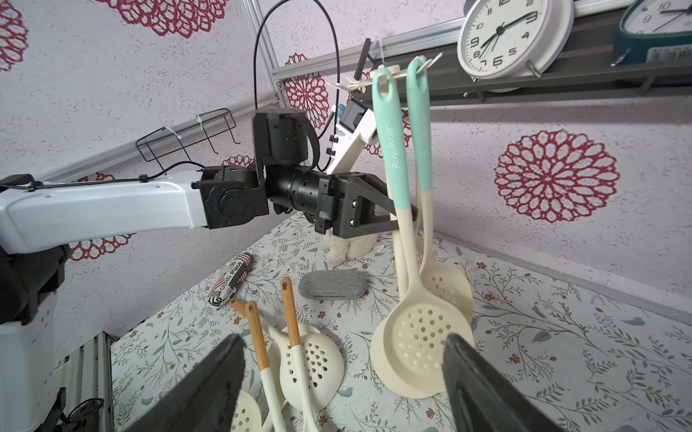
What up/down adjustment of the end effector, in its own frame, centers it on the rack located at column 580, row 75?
The gripper should go 9.4cm up.
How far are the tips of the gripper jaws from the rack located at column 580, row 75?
It's 35.1cm.
